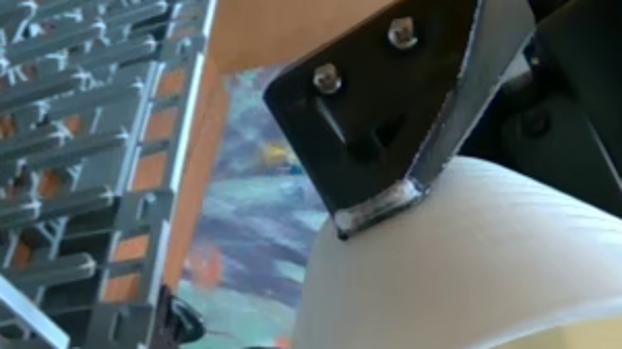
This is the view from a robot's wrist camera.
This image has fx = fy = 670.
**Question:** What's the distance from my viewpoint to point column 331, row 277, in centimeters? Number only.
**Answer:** 10.1

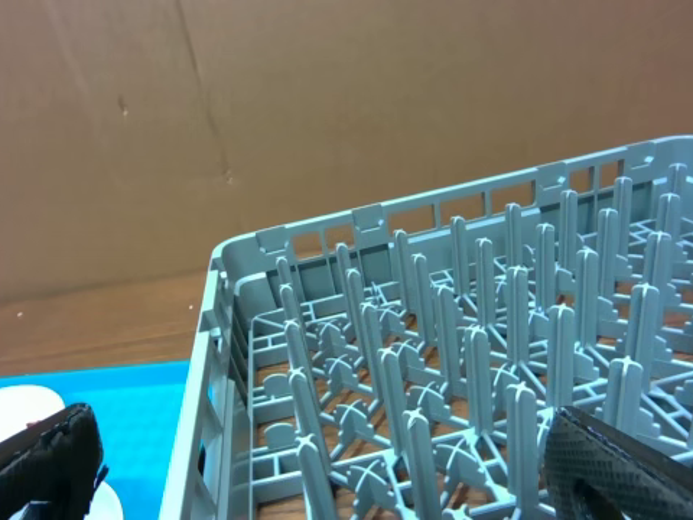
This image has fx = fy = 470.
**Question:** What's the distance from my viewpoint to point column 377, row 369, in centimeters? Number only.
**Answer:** 33.0

